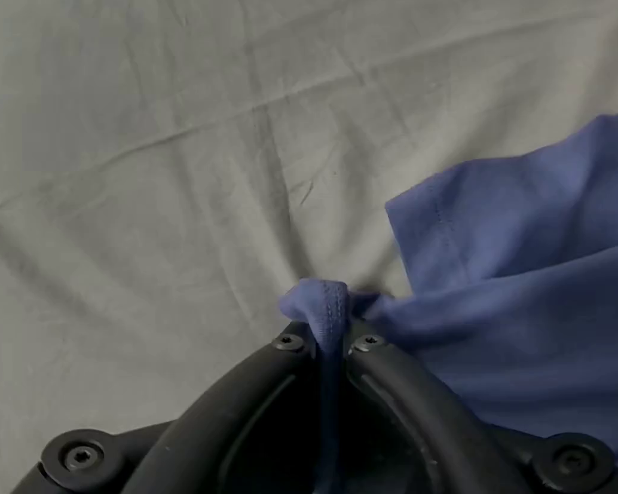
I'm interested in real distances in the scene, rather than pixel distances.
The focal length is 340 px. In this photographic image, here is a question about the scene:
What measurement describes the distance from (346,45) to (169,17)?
0.341ft

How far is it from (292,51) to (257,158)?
0.053m

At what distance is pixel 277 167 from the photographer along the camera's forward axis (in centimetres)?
13.1

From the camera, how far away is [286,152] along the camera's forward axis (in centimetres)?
12.8

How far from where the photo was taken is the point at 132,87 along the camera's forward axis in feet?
0.454

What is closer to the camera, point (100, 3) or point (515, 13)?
point (515, 13)

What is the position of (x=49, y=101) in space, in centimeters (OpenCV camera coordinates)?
(-15.0, -7.2, 14.5)

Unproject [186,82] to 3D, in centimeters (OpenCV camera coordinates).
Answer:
(-5.7, -7.2, 13.5)

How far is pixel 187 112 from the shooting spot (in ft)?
0.433

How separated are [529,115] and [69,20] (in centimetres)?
28.9

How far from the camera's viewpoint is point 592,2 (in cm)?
12.6

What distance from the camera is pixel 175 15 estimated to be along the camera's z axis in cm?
14.7

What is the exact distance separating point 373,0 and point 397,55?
4.1 cm

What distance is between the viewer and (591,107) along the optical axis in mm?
115

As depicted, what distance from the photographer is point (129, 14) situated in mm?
153

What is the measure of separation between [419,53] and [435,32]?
0.018 metres

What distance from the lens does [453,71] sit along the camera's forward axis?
12.4 centimetres

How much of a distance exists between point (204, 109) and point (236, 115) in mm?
16

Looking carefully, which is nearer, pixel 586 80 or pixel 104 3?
pixel 586 80

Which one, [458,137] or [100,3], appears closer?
[458,137]

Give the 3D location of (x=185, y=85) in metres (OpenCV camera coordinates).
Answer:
(-0.057, -0.071, 0.135)
